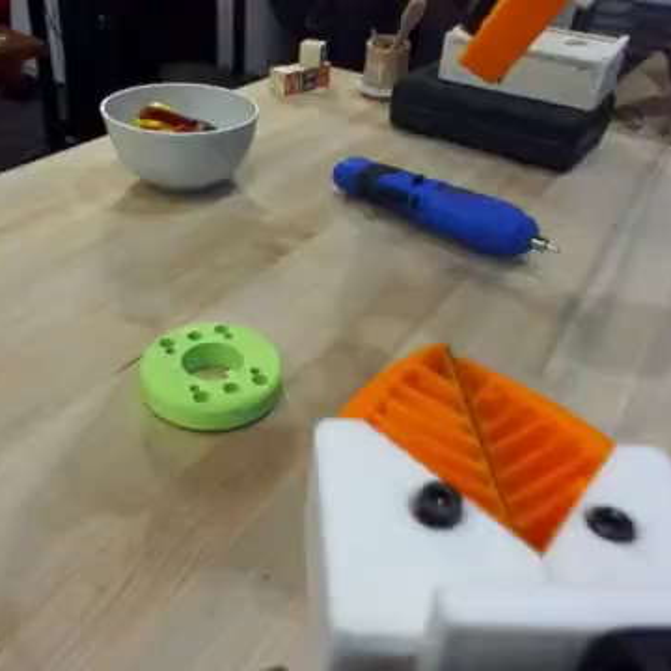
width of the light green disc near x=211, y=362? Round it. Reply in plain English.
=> To grasp the light green disc near x=211, y=362, the gripper must open about 3 in.
